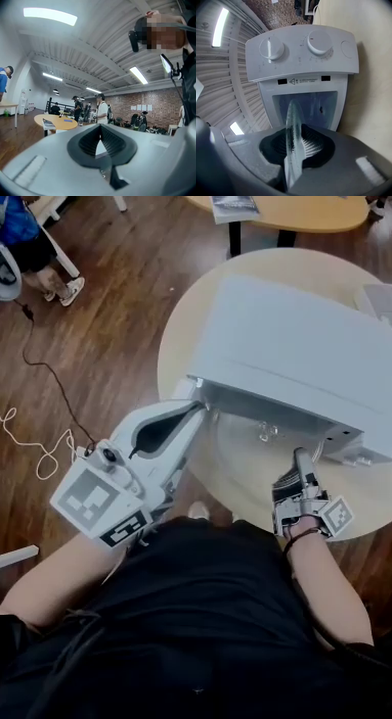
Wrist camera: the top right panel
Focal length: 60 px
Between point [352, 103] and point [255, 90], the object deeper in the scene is point [255, 90].
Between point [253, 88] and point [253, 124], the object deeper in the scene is point [253, 88].
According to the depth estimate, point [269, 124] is 2.89 meters from the camera.
